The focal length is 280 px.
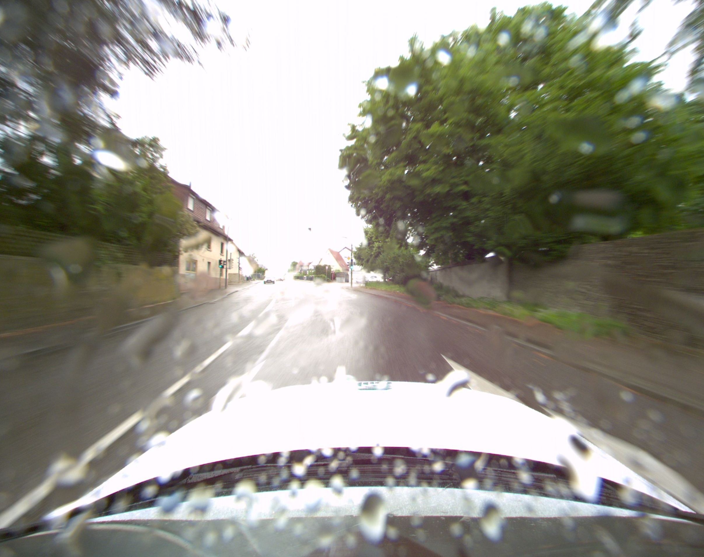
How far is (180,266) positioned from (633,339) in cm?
2585

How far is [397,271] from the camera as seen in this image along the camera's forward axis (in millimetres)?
26631

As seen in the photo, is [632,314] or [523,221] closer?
[632,314]

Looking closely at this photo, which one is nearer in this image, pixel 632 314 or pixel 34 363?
pixel 34 363

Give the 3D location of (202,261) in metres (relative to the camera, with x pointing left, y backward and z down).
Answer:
(13.77, -27.08, -1.55)

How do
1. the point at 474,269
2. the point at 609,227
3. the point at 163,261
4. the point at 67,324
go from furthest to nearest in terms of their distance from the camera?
the point at 163,261 > the point at 474,269 > the point at 67,324 > the point at 609,227

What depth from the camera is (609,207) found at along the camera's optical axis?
761cm

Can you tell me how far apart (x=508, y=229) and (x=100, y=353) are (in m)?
11.5

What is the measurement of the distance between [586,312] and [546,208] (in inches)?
124

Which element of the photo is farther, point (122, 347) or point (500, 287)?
point (500, 287)

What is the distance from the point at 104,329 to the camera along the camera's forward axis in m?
8.43

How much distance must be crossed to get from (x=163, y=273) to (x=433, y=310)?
15.1 meters

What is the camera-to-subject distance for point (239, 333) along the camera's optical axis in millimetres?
7915

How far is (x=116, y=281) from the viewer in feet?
40.5

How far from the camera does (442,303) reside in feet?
43.0

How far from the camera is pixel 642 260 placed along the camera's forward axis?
6.12 m

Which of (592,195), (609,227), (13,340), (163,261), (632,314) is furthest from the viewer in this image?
(163,261)

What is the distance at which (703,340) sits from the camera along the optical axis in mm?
4906

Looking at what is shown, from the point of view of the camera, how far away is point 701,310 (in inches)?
195

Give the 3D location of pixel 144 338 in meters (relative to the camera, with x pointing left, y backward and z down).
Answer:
(5.25, -7.49, 1.50)

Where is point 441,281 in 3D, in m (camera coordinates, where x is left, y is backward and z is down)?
(-7.35, -22.63, 0.21)

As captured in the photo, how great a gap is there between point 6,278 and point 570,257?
51.9ft

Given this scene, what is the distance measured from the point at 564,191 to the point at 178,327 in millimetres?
12433
